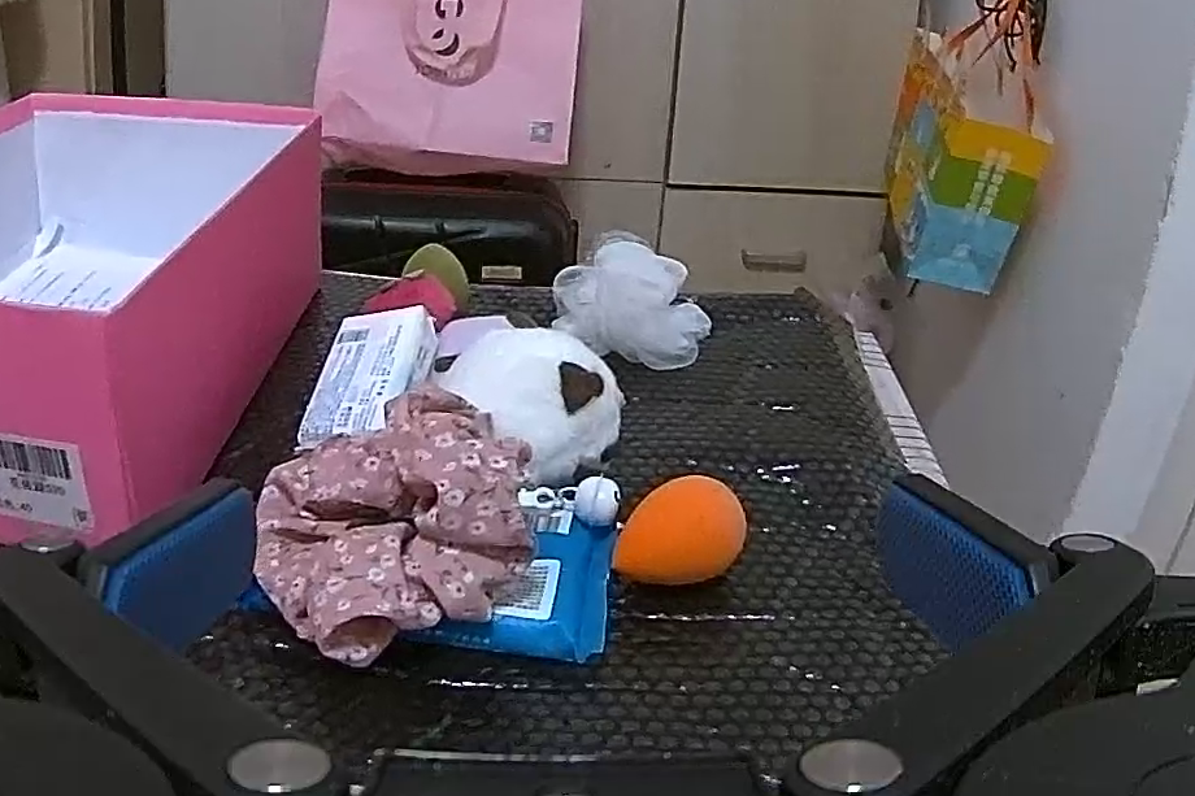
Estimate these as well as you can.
Q1. After swapping the positions of the floral scrunchie and the orange sponge in an editor, which side of the orange sponge is the floral scrunchie on, left or right?
A1. Right.

Q2. If I poke the left side of the floral scrunchie, as seen in the image, does it move closer to the orange sponge?
A2. Yes.

